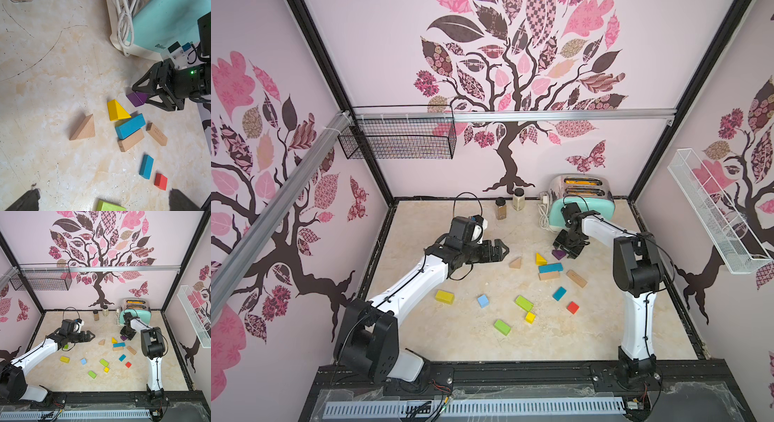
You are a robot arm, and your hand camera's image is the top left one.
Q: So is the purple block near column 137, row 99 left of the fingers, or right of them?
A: Right, as far as I can tell.
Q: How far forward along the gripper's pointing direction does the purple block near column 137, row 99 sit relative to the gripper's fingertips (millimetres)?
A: It's 270 millimetres.
